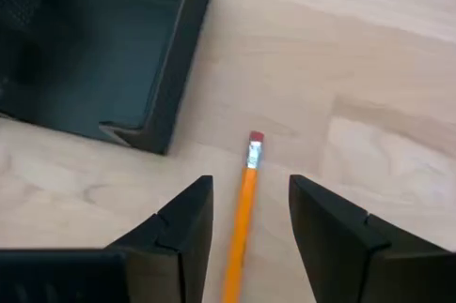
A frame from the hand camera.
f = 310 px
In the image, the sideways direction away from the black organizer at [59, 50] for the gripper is right.
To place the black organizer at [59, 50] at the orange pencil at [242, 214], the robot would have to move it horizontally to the right in the image.
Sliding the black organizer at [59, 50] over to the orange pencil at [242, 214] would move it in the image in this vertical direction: down.
